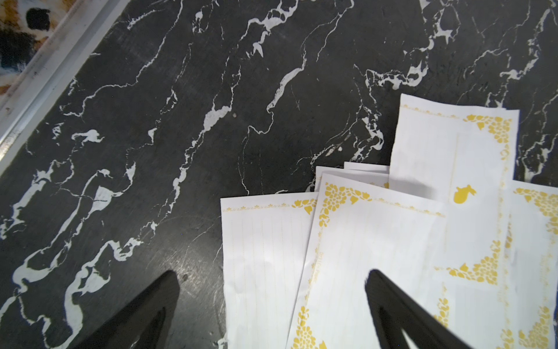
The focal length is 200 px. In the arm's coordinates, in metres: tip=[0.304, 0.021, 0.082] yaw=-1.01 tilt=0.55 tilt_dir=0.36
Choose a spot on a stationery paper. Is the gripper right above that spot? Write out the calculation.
Stationery paper: pixel (266, 222)
Where the gripper would land: (263, 240)
Error right in the image ~ 0.003 m
Error up in the image ~ 0.015 m
Image right, in the arm's axes = (cos(yaw), sin(yaw)) = (cos(-1.01), sin(-1.01)) = (0.532, -0.847)
Image up, in the arm's axes = (-sin(yaw), cos(yaw)) = (0.847, 0.532)
Move = error right * image right + error up * image up = 0.003 * (0.532, -0.847) + 0.015 * (0.847, 0.532) = (0.014, 0.005) m
Target = tip + move = (0.304, 0.021) + (0.014, 0.005) = (0.318, 0.026) m
Length of the move = sqrt(0.014**2 + 0.005**2) = 0.015 m
Lined up (within 0.02 m)? 0.015 < 0.02, so yes
